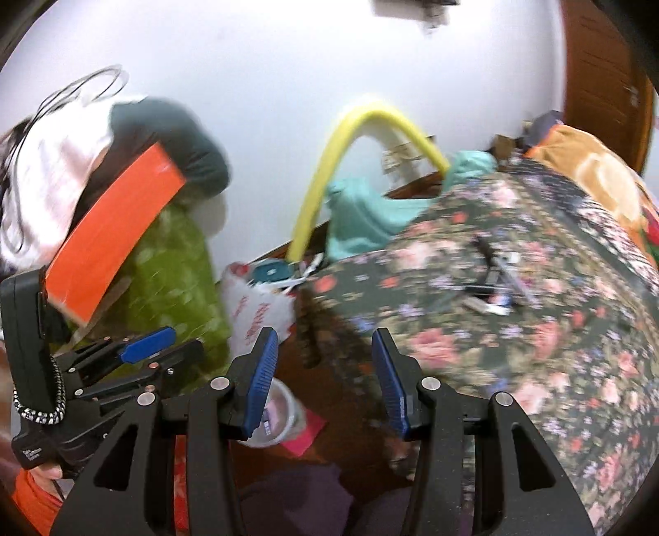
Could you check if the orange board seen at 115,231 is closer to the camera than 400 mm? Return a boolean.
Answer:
true
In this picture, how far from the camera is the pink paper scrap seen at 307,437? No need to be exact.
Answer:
622 mm
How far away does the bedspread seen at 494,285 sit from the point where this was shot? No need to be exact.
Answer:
275 mm
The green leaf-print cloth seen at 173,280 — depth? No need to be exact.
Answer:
391 mm
